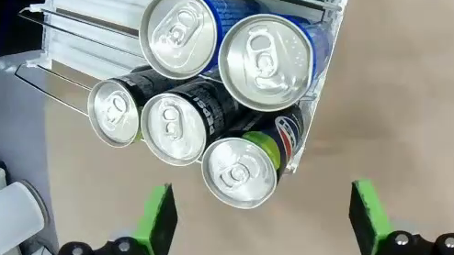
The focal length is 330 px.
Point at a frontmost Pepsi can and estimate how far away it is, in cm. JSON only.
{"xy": [239, 171], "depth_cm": 20.9}
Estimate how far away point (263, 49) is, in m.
0.171
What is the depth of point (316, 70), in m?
0.182
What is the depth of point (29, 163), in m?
1.789
